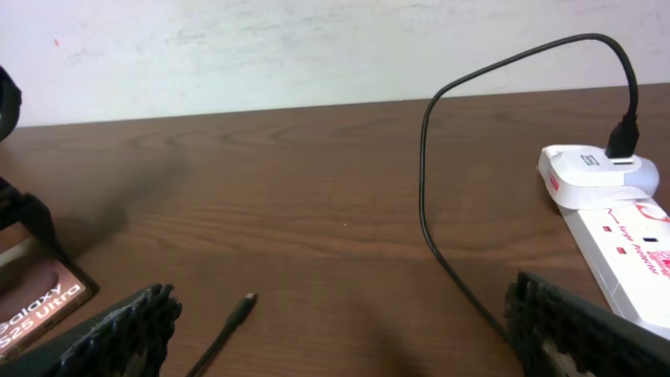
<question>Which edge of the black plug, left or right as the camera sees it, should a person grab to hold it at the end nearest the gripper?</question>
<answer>Left</answer>
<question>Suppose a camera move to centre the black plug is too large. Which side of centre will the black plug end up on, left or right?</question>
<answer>Left</answer>
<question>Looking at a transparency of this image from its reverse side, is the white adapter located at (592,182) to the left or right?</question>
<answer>Left</answer>
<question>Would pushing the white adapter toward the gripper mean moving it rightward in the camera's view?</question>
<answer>No</answer>
